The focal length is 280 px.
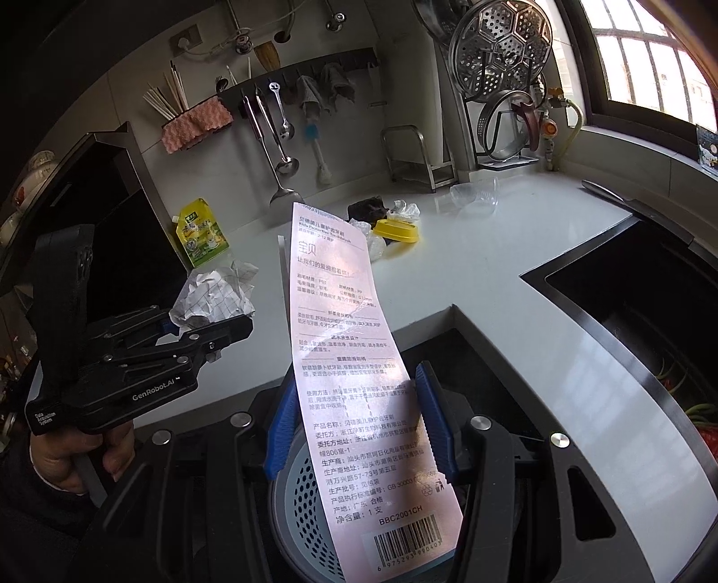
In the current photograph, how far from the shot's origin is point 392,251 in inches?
16.64

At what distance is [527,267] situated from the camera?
0.303m

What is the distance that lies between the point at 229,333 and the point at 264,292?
0.277m

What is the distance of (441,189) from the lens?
0.606m

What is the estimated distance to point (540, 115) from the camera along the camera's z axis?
44.9 centimetres

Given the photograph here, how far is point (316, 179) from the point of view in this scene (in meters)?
0.720

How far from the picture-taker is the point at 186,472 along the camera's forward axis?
5.7 centimetres

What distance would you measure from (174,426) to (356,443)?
32.5cm

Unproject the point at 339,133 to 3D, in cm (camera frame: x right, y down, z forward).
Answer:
(-5.9, -47.9, 65.8)

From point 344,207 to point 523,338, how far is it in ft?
1.864

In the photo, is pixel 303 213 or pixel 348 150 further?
pixel 348 150

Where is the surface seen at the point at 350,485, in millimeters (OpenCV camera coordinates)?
(-4, 66, 86)

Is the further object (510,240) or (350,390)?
(510,240)

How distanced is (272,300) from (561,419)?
0.400 metres

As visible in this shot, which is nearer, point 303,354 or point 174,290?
point 303,354

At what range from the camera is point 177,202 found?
2.068 feet

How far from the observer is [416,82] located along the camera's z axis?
0.458 m

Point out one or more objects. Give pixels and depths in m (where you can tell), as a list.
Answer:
- long pink printed package card (359, 359): 0.122 m
- bin (305, 507)
- dark sink (628, 314)
